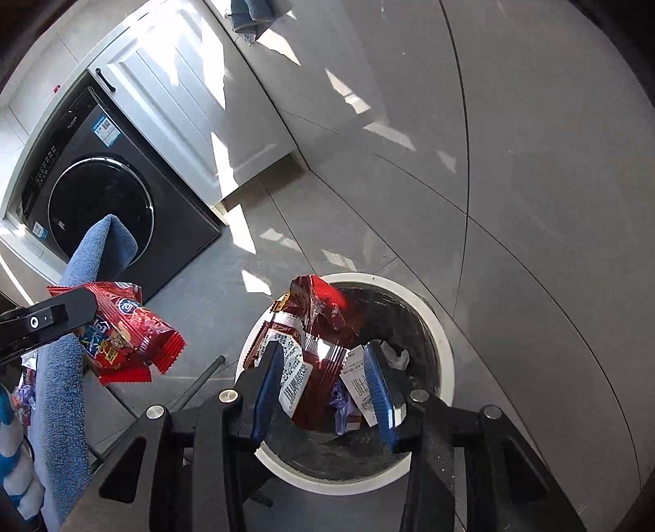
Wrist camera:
### In this picture, how far from the camera is the surface at (243, 205)?
100.5 centimetres

### In this picture, how far from the camera is the surface at (438, 296)?
49.0 centimetres

### In this picture, how far from the camera is the surface at (199, 380)?
49.3 centimetres

### In this picture, how far from the camera is the surface at (335, 271)?
66.1 centimetres

### In this picture, how far from the camera is the surface at (398, 425)?
6.7 centimetres

### In this picture, how far from the camera is the surface at (198, 273)?
90.5 centimetres

